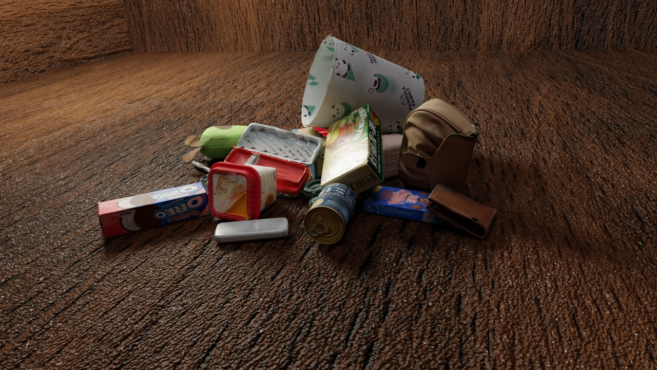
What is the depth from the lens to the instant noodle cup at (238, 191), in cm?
95.9
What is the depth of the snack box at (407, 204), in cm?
94.3
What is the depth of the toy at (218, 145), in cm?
125.7
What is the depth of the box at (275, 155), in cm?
107.1
